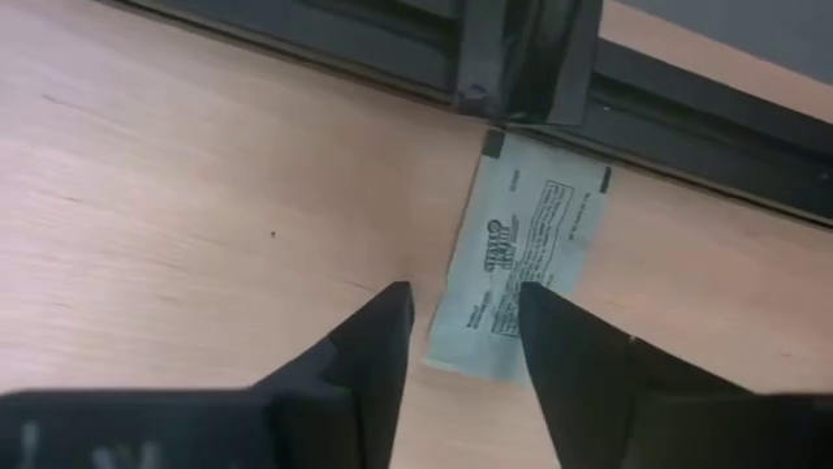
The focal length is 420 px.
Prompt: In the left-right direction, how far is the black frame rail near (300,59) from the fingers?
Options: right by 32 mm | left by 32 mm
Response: left by 32 mm

